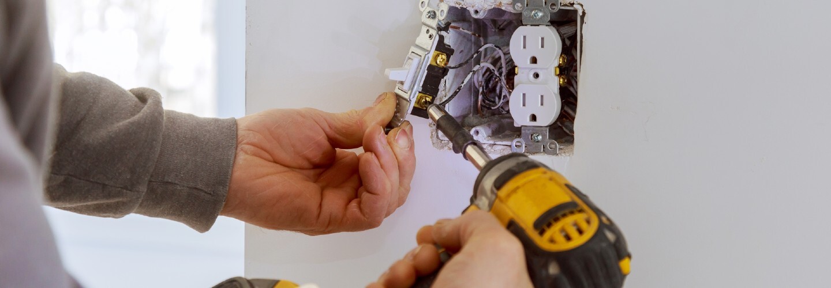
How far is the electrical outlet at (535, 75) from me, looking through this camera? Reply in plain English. The camera sees the electrical outlet at (535, 75) at a depth of 417 mm.
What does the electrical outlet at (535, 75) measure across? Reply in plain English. The real width of the electrical outlet at (535, 75) is roughly 28 mm.
